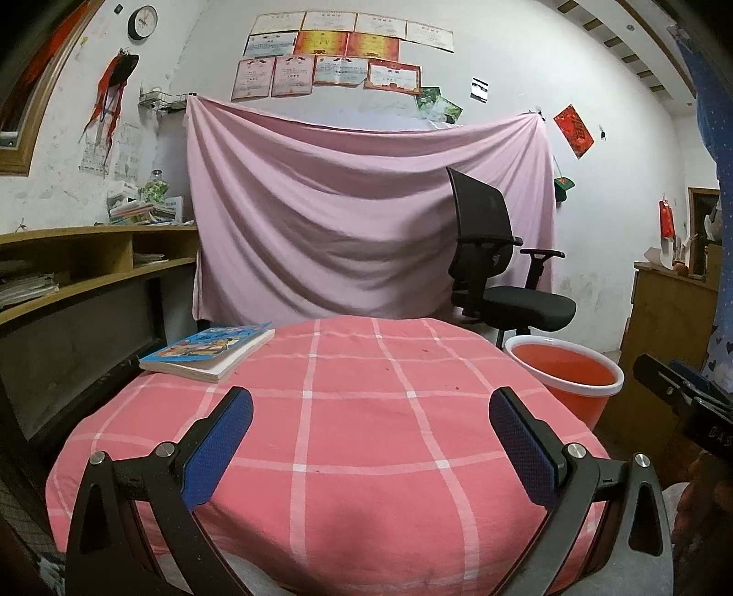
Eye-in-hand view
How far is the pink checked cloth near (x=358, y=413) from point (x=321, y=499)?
10.7 cm
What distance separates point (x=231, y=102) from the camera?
97.3 cm
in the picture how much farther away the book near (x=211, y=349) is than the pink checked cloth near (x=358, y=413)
7.0 cm
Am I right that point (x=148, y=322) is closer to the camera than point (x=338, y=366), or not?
no
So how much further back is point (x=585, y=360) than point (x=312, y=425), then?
27.5 cm
